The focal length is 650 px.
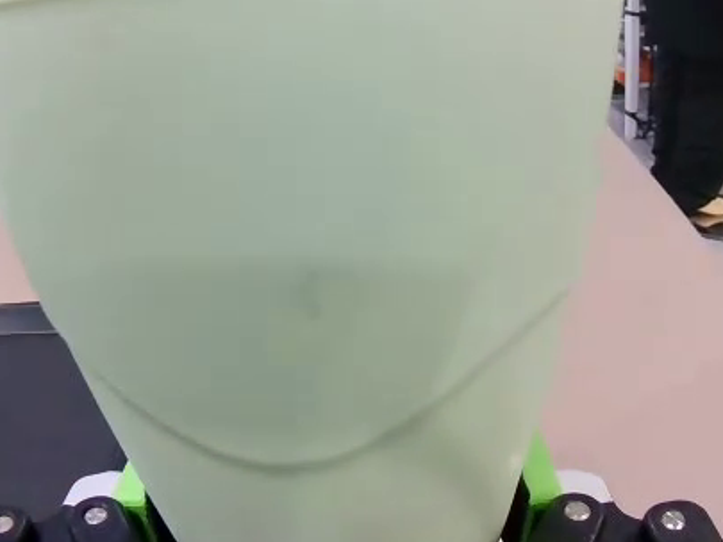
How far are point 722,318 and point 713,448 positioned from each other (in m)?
0.089

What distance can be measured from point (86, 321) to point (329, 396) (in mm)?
28

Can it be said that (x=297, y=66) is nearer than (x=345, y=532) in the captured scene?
Yes

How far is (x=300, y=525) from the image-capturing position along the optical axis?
85mm

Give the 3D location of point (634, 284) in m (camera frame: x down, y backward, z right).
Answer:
(0.008, -0.317, 0.142)

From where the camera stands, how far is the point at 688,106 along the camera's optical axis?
1.798m

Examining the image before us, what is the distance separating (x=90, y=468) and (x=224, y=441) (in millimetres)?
204

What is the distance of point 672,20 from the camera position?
1666 mm

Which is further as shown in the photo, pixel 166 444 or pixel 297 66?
pixel 166 444

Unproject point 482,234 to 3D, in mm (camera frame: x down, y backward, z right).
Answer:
(-4, -63, 12)

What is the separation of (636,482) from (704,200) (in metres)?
2.044

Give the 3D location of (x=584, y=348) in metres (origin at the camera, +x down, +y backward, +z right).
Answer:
(0.036, -0.280, 0.101)

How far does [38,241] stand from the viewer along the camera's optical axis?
0.205ft

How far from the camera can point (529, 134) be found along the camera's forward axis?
0.060m

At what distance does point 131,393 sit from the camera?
7.4 cm

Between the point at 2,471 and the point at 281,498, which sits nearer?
the point at 281,498

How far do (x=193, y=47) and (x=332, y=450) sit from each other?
4.9 centimetres

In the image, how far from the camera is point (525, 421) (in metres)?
0.091

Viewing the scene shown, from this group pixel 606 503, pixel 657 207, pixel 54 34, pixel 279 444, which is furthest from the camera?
pixel 657 207

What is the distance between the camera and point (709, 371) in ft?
0.836

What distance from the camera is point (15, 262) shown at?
41.9 cm

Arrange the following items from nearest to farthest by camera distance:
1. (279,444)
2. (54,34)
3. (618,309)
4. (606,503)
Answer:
1. (54,34)
2. (279,444)
3. (606,503)
4. (618,309)

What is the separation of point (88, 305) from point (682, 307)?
0.298 metres
